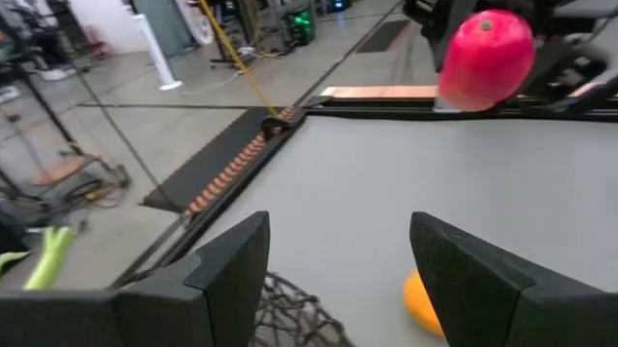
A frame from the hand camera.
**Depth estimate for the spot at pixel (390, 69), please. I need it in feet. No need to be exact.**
10 ft.

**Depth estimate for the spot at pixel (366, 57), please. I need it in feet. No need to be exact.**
12 ft.

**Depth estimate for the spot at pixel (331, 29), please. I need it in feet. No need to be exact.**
17 ft.

